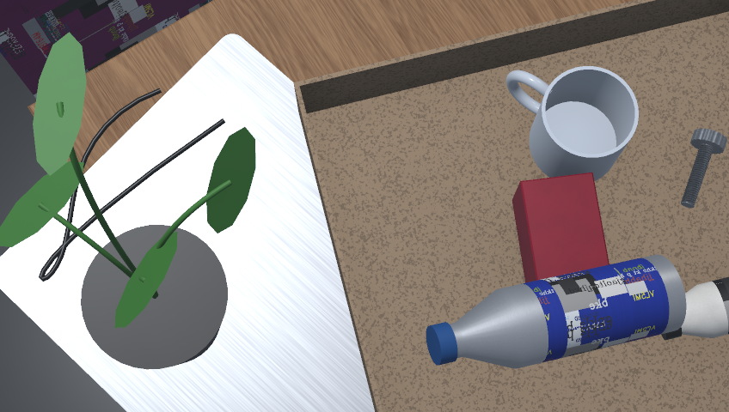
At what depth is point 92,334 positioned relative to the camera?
36.78 inches

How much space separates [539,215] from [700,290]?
0.474 ft

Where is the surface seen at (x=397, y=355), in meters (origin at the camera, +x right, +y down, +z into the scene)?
(0.028, 0.125, 1.027)

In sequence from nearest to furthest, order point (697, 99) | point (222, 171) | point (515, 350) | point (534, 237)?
point (222, 171) → point (515, 350) → point (534, 237) → point (697, 99)

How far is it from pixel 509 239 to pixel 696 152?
0.182m

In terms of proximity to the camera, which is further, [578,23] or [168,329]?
[578,23]

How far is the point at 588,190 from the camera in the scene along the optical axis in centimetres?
99.8

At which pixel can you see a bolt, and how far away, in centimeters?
(705,148), 105.2 centimeters

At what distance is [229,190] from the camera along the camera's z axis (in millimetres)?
812

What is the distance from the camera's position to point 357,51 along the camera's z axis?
1.101 metres

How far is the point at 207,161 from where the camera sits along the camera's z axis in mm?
1074

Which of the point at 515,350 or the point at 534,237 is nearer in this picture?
the point at 515,350

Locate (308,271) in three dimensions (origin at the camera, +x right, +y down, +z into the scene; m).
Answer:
(-0.048, 0.056, 1.049)

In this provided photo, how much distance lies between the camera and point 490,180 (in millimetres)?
1065

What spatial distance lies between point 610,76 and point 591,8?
0.129 metres

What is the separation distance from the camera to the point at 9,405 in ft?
5.542

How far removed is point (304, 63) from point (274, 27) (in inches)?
1.71

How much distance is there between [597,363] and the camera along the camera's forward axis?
1025 mm
